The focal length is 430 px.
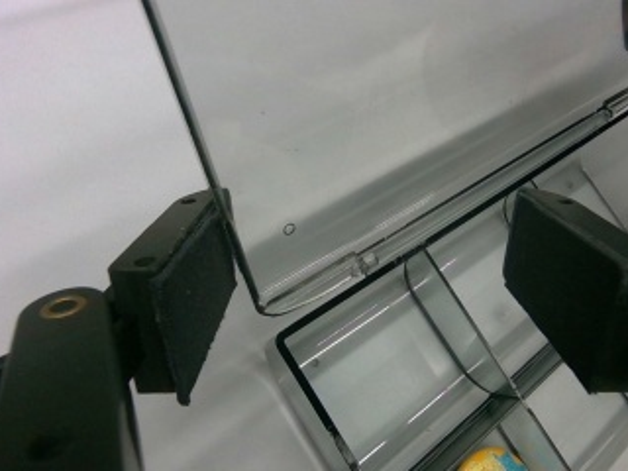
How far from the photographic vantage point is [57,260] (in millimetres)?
143

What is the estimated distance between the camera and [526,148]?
0.476ft

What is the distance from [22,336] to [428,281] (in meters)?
0.120

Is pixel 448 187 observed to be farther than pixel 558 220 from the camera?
Yes

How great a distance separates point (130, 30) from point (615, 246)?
0.183m

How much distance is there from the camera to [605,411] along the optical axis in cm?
16.9

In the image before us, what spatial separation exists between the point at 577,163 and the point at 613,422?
121 mm

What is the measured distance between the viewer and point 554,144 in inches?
5.84

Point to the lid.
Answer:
(395, 118)

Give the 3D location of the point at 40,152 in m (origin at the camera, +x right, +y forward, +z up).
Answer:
(-0.094, 0.152, 0.029)

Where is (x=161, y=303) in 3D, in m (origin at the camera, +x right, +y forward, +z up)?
(-0.025, 0.072, -0.011)

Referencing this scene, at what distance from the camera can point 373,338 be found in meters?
0.156

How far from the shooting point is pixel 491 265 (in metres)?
0.178

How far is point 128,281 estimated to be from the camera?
7.1 cm

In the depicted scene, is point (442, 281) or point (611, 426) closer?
point (442, 281)

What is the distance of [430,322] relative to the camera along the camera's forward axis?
0.163m

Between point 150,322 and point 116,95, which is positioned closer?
point 150,322

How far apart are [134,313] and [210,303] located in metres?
0.020
